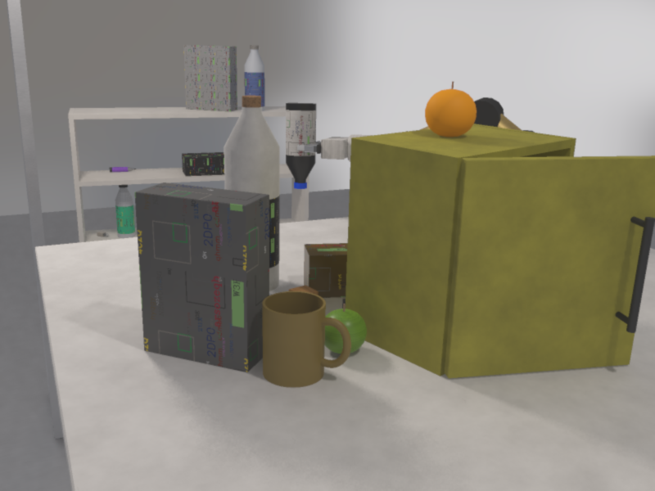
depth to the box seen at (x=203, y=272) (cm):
84.8
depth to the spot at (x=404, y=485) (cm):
66.0
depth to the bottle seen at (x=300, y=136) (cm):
152.4
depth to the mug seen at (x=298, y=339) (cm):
81.5
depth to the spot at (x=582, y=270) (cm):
85.1
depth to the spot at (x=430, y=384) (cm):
85.0
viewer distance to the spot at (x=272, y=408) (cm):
78.6
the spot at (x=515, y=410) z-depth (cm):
79.6
